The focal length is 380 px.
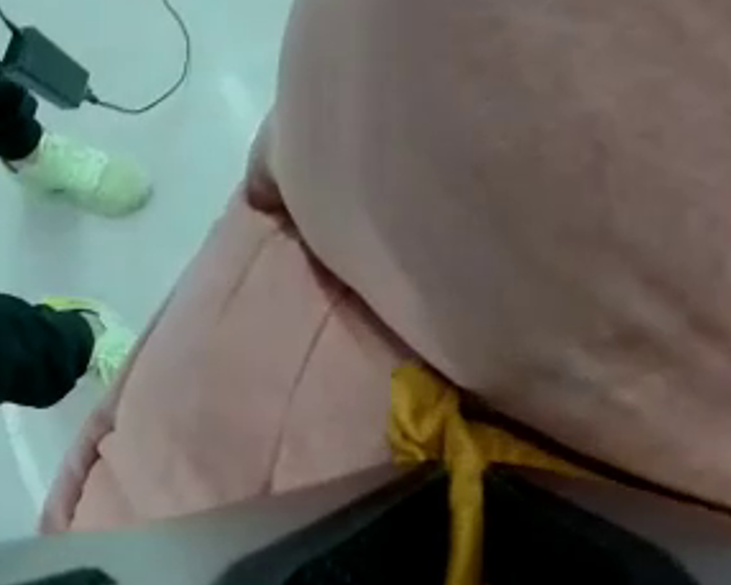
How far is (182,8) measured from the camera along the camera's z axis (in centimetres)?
79.0

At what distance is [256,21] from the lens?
76.9cm

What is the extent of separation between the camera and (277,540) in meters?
0.072

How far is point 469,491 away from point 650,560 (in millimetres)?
56

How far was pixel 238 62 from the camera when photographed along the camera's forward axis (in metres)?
0.763

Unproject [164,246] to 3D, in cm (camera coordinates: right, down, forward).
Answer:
(-37.0, -8.0, 70.4)

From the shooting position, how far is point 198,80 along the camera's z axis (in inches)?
30.14

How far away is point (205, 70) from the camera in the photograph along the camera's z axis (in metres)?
0.768

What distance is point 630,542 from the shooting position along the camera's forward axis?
5.4 cm

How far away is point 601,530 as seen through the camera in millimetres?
61

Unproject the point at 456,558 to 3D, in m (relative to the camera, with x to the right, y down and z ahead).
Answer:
(0.022, 0.077, 0.098)

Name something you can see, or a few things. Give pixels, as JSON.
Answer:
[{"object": "jacket", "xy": [678, 93]}]

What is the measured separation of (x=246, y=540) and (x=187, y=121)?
856 millimetres
